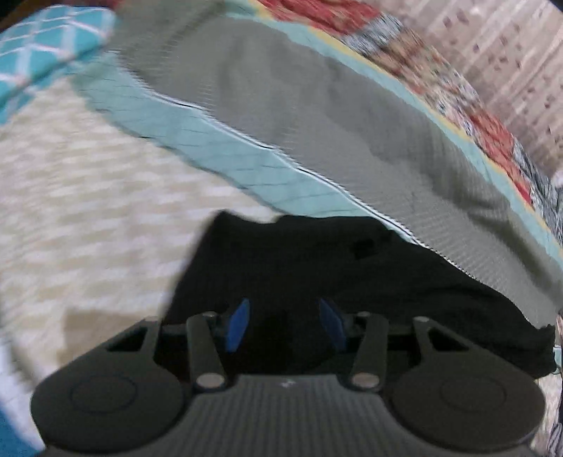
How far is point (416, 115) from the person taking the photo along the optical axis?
383mm

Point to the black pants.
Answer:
(334, 271)

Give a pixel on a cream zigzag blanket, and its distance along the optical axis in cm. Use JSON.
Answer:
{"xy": [88, 211], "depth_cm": 20.2}

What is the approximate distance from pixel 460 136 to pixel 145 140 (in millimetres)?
547

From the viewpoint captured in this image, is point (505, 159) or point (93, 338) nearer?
point (93, 338)

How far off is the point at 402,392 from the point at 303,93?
430mm

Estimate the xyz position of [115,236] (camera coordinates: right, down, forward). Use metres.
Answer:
(-0.156, -0.005, 0.201)

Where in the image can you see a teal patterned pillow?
[46,46]

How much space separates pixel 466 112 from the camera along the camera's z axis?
2.032 ft

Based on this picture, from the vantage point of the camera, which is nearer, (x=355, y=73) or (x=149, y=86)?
(x=149, y=86)

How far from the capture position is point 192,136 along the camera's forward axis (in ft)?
0.967

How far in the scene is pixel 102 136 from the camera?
252 millimetres

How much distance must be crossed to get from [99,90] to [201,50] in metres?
0.181

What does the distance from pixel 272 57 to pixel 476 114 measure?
0.707 meters

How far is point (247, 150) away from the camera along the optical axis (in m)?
0.312

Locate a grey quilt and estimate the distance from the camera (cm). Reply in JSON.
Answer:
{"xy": [317, 105], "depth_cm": 38.4}

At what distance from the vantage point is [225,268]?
0.216 metres

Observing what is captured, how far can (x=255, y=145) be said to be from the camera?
1.054 feet

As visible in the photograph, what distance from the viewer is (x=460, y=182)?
40.4cm

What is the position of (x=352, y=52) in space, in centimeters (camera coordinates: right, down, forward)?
(12.9, -37.5, 40.9)

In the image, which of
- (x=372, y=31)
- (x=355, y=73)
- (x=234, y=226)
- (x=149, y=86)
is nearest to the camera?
(x=234, y=226)
